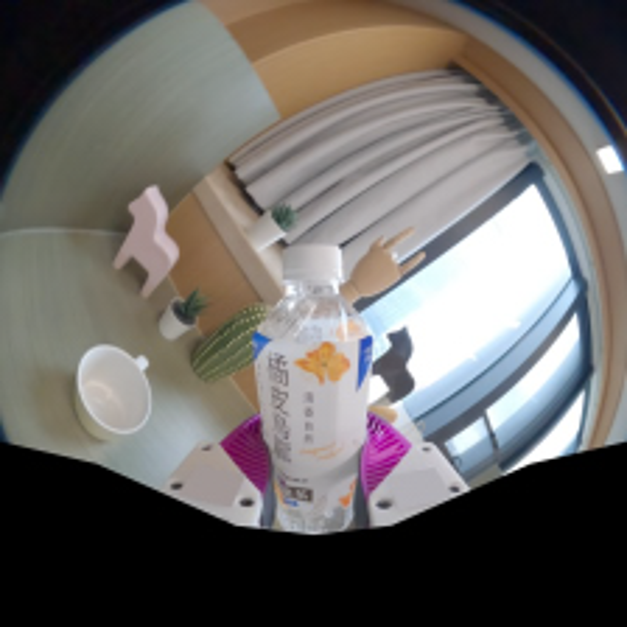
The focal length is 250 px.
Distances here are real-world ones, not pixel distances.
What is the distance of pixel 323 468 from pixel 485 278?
3.952ft

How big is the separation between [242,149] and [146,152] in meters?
0.537

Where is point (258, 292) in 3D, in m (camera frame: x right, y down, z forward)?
(-0.101, -0.037, 0.439)

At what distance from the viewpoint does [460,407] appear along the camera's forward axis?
960mm

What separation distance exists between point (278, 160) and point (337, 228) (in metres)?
0.272

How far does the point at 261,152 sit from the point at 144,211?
46.1 cm

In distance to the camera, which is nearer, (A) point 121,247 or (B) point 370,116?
(A) point 121,247

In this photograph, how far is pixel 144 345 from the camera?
1.041ft

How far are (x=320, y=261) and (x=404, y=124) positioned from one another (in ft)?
2.755

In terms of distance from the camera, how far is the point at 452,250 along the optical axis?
37.07 inches

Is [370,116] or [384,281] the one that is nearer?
[384,281]

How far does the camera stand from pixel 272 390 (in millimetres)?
92

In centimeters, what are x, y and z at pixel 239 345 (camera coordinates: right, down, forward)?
(-11.6, 5.1, 36.5)

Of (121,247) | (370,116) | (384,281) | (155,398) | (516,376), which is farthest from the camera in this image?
(516,376)

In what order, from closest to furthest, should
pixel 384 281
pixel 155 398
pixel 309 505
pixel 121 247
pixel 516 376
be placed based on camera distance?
pixel 309 505, pixel 155 398, pixel 121 247, pixel 384 281, pixel 516 376

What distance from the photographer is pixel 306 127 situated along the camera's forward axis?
1.920 feet

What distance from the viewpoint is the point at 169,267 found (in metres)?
0.349

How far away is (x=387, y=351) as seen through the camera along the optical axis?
49.7 cm

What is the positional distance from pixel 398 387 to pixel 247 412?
0.319 meters

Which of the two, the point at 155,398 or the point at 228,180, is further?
the point at 228,180

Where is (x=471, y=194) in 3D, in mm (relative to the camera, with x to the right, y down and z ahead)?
(563, -423, 662)

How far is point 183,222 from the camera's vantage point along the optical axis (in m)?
0.438

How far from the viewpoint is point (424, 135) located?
58.9cm
